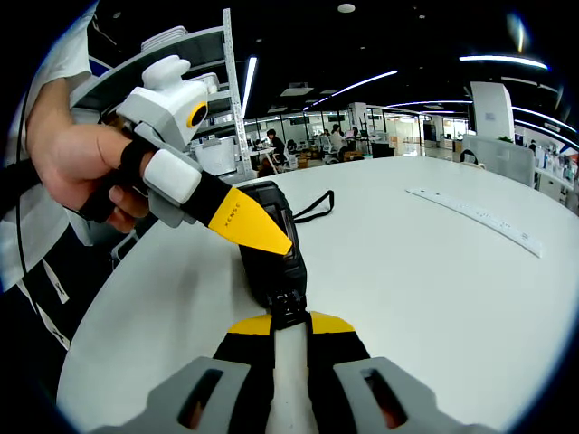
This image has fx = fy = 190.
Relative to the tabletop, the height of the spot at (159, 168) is 5 inches.
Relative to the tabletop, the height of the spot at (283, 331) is 0 inches.
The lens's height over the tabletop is 4 inches.
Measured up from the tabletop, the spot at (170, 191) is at 4 inches.
